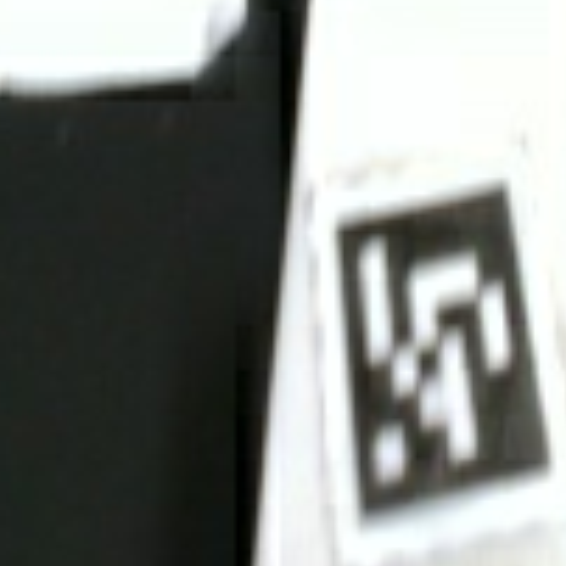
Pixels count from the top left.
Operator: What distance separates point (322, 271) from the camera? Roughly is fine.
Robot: 0.10 metres.
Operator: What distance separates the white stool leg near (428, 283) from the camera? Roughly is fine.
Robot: 0.09 metres.
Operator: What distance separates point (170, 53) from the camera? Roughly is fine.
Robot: 0.15 metres.
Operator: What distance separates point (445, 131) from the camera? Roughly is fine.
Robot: 0.10 metres.
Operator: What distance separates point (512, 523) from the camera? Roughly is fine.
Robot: 0.09 metres.
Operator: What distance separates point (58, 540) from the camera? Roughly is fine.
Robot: 0.13 metres.
